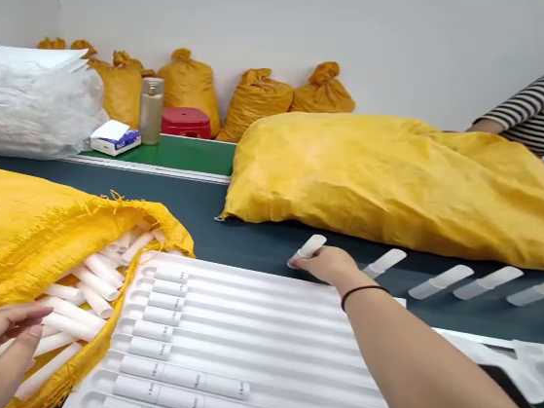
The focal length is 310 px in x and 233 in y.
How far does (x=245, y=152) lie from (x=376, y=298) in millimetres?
467

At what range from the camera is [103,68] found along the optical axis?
63.03 inches

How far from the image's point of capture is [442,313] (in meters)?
0.622

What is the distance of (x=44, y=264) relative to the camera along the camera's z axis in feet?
1.046

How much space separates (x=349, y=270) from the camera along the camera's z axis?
1.553 ft

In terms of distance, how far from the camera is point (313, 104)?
2460 mm

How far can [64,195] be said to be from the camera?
0.487m

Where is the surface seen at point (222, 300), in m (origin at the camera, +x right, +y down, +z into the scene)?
(-0.070, 0.191, 0.446)

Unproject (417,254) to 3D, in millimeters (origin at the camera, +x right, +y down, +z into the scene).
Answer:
(287, 149, 786)

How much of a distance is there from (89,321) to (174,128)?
4.979 ft

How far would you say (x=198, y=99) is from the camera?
2053mm

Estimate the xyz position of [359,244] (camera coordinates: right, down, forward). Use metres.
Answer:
(0.173, 0.119, 0.758)

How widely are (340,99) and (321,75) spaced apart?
241 millimetres

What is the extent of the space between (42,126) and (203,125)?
123.1cm

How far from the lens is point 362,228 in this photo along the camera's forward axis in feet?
2.269

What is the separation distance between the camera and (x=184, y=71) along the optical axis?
1.951 meters

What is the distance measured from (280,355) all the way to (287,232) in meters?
0.348

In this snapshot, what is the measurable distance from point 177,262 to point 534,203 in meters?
0.643
